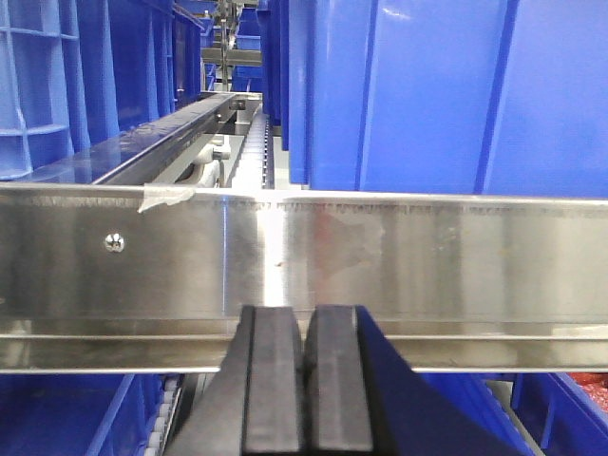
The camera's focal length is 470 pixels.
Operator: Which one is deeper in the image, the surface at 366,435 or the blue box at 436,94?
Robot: The blue box at 436,94.
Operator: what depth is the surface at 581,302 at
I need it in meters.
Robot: ~0.259 m.
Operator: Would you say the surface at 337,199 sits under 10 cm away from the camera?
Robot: No.
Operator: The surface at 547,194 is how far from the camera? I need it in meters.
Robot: ~0.264 m.
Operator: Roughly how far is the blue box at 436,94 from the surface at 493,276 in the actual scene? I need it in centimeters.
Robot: ~9.7 cm.
